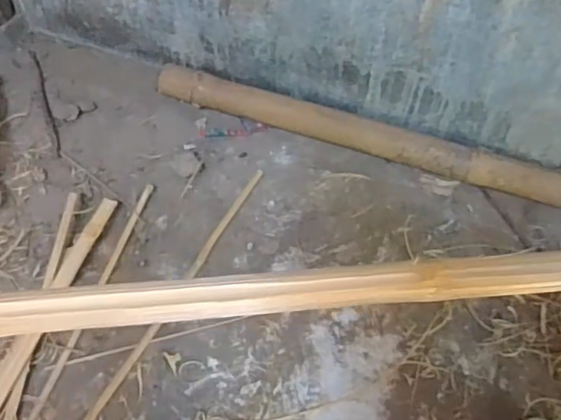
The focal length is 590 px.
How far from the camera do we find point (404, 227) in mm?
981

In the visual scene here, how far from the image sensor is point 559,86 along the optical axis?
2.990 ft

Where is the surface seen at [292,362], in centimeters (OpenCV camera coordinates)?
(1.8, 22.2, 88.6)

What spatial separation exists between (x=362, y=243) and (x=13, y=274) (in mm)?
570

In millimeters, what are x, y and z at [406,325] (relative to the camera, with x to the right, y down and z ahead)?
(190, 172, 908)

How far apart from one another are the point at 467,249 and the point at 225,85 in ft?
1.717

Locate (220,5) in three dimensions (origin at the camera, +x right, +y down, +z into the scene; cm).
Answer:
(-10.7, -36.7, 102.1)

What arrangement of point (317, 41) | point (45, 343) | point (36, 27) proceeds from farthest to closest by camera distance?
point (36, 27) > point (317, 41) > point (45, 343)

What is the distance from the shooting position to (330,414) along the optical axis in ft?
2.793

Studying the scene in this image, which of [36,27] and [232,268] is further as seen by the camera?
[36,27]

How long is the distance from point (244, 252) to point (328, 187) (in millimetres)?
196

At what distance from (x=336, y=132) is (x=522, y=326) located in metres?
0.449

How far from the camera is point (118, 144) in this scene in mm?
1099

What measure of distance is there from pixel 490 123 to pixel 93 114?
2.438ft

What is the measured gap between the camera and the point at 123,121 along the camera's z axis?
112.6 cm

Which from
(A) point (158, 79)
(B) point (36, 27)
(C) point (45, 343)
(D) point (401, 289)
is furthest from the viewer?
(B) point (36, 27)

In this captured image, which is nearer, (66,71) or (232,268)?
(232,268)

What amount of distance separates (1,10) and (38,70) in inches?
5.55

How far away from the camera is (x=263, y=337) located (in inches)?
35.65

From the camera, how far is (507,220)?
101.8 cm

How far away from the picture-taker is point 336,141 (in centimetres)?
109.7

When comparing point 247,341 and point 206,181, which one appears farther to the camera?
point 206,181

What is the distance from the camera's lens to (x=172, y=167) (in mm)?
1063
